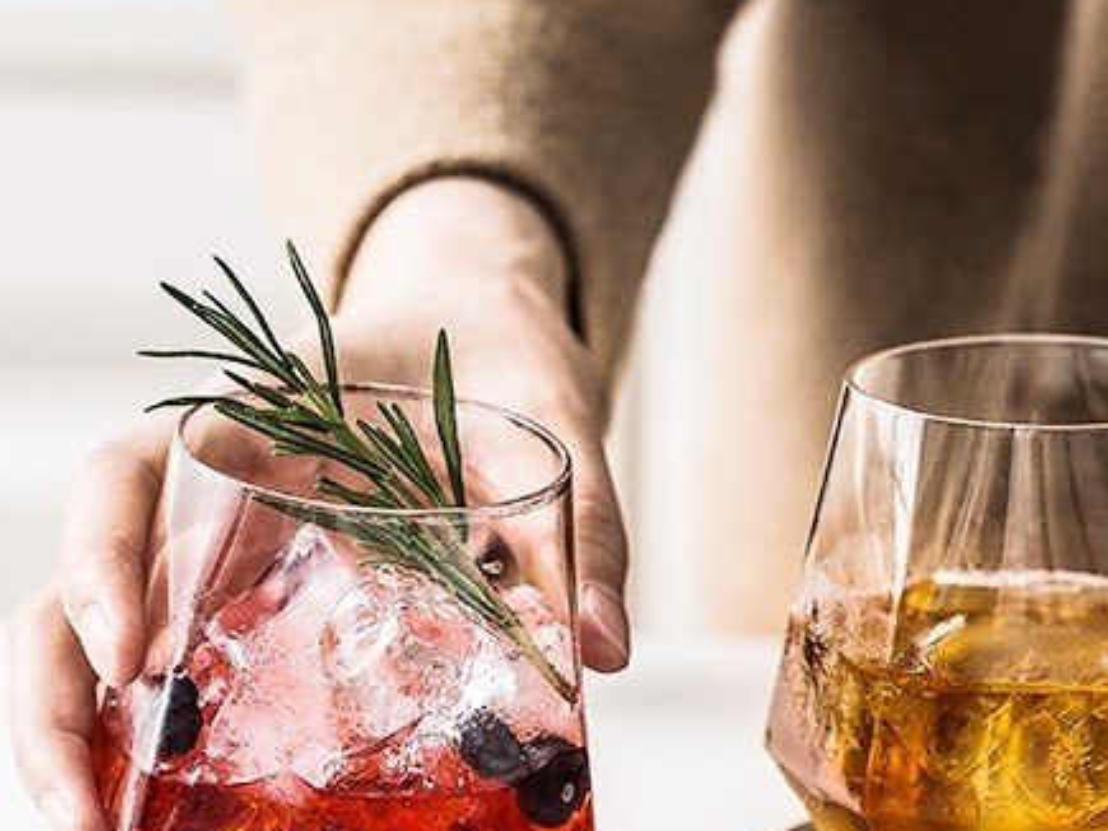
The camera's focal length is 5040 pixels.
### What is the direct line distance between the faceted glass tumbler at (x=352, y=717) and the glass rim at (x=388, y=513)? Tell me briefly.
Roughly 3.5 cm in a straight line.

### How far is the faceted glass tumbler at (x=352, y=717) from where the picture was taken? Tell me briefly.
I'd say 82.2 cm.

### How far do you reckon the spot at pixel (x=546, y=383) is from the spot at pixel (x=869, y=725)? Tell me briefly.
I'd say 12.4 cm.

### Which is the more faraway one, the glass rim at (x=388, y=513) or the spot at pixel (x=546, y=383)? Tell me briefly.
It would be the spot at pixel (x=546, y=383).

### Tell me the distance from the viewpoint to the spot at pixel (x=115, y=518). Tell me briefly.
Close to 87.2 cm.

